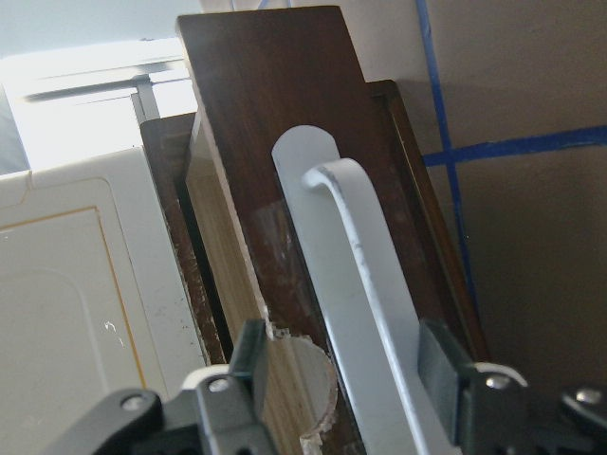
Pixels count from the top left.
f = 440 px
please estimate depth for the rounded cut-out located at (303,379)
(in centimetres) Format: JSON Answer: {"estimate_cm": 18.8}
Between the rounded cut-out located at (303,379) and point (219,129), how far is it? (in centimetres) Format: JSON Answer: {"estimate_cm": 11.0}
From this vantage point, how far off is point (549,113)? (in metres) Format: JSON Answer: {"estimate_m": 0.247}
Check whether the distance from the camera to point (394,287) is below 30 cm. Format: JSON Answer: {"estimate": true}
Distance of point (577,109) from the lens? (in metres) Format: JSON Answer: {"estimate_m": 0.232}
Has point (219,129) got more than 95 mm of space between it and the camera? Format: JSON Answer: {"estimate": true}
